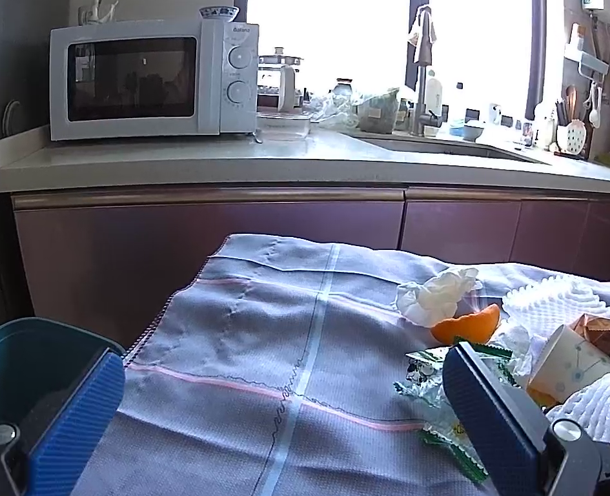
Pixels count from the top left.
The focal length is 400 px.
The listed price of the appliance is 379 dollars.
Operator: How far is the spot at (530,75) from where the picture was taken? Round it.
Robot: 1.56 meters
Operator: Is distance camera to the microwave at (148,77) smaller than 0.28 meters? True or false?
Robot: False
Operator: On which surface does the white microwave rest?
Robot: On the kitchen counter
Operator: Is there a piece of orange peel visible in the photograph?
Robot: Yes, a piece of orange peel is visible.
Operator: How much distance separates the camera from the kitchen counter at (311,161)? Round it.
Robot: 0.66 meters
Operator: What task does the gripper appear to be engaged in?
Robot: It appears to be clearing rubbish from a cloth-covered surface, probably into a bin.
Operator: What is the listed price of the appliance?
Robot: 379 dollars
